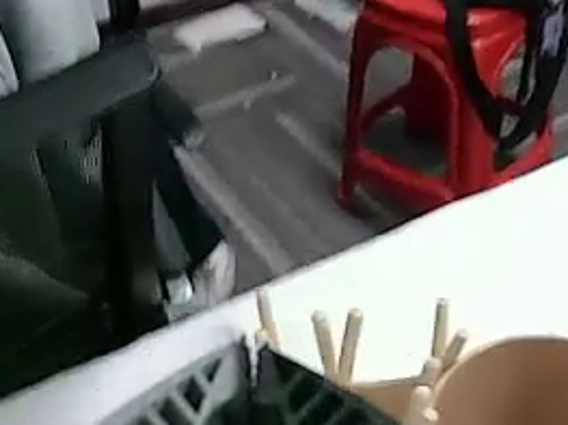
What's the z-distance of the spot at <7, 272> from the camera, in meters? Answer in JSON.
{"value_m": 0.738}

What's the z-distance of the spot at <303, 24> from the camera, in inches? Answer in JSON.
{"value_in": 85.5}

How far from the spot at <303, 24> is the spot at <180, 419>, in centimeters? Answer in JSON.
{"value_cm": 210.6}

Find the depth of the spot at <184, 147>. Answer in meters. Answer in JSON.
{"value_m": 1.854}

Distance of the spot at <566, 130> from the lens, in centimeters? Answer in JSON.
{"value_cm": 185.8}

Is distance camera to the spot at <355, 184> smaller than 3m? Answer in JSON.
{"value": true}

